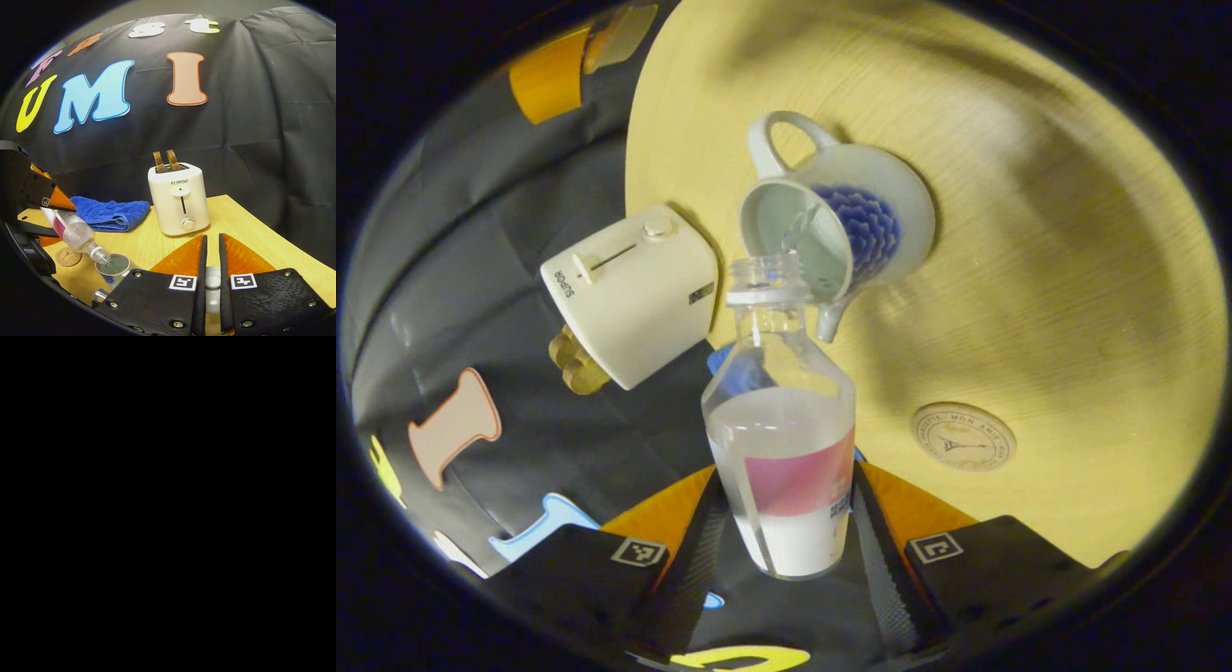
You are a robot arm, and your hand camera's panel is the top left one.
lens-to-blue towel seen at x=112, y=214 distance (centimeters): 42.3
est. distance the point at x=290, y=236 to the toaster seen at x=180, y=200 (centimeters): 45.2
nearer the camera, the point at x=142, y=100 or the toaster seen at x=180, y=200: toaster seen at x=180, y=200
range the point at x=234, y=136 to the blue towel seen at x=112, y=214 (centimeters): 54.3
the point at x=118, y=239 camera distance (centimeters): 34.0
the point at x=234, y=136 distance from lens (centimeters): 53.3
